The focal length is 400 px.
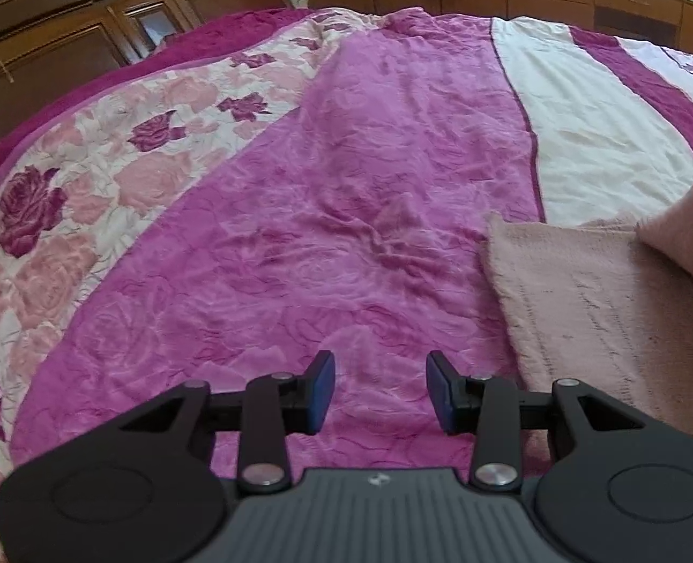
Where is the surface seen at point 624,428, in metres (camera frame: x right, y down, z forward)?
(0.060, 0.033, 0.067)

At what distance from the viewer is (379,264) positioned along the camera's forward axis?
343mm

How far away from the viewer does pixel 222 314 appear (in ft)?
1.03

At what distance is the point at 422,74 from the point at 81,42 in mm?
758

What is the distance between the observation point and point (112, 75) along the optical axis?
529mm

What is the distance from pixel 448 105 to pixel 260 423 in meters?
0.62

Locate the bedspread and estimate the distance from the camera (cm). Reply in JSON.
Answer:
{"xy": [321, 211], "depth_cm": 40.6}

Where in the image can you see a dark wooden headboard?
(53, 19)

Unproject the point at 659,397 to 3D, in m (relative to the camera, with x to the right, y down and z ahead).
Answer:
(0.200, 0.080, 0.191)

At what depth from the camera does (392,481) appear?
0.06 meters

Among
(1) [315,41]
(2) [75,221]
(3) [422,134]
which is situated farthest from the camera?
(1) [315,41]

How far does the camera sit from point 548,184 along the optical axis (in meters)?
0.41

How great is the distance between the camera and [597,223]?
333 mm

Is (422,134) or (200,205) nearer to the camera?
(200,205)

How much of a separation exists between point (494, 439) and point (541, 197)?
1.304 ft

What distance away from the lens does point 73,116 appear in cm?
42.8

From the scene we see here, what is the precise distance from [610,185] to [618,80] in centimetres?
49.5

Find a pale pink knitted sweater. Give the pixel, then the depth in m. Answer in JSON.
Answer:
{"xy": [605, 318], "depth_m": 0.249}

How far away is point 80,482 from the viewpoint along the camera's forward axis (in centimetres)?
5.2

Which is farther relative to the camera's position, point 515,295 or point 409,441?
point 515,295
